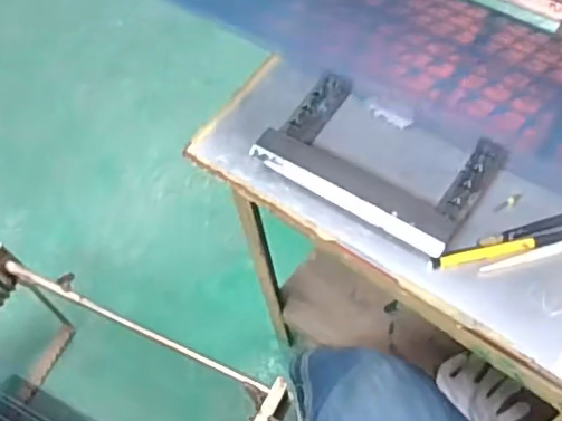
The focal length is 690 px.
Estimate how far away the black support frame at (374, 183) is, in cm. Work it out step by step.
Opposite edges: (295, 109), (475, 208)
True span ≈ 19.3 cm
Span in the image = sqrt((475 - 295)^2 + (208 - 109)^2) = 205 px
Depth = focal length * true span / span in the image = 690 * 19.3 / 205 = 65.0 cm
